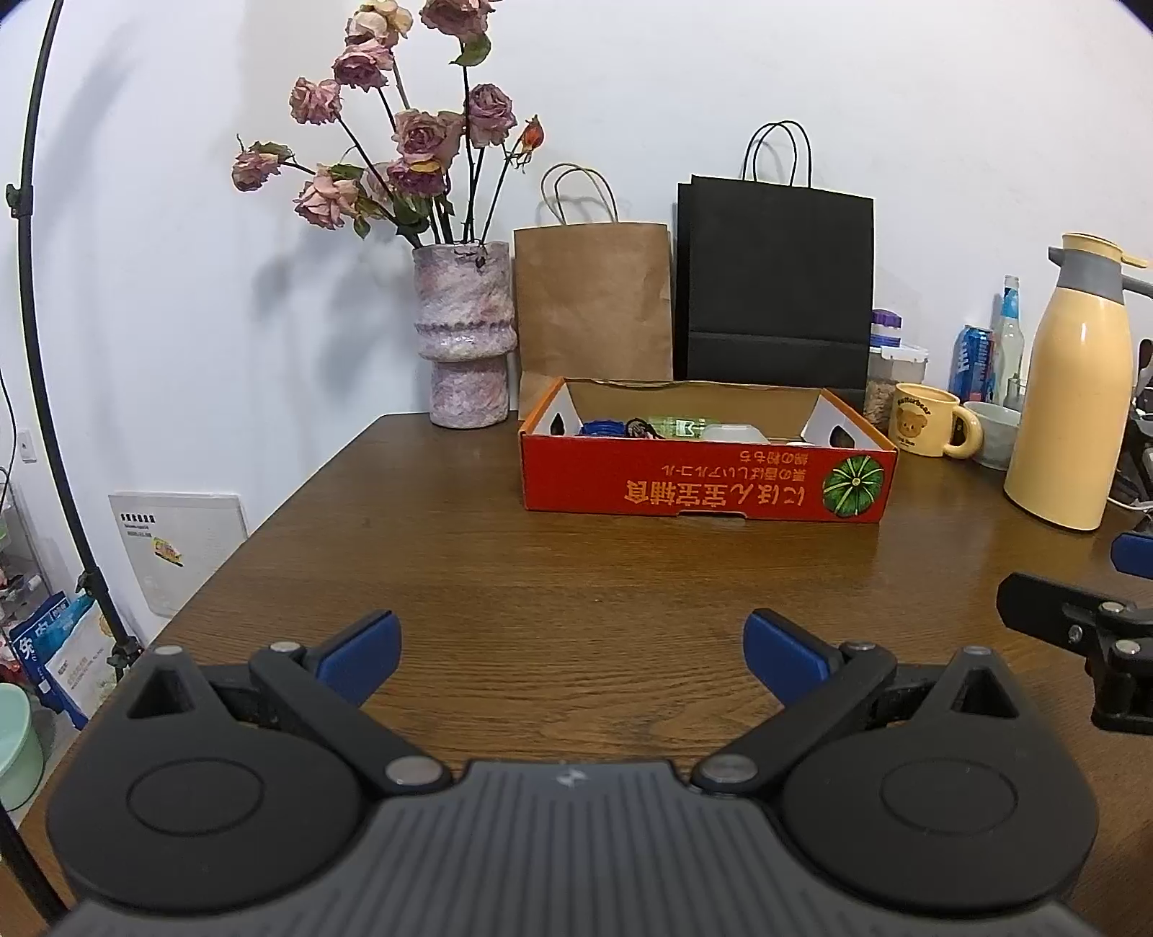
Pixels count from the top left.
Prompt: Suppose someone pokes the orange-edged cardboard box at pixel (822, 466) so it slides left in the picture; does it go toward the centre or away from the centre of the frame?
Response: toward the centre

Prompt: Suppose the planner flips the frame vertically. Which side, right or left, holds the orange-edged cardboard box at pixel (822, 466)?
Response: right

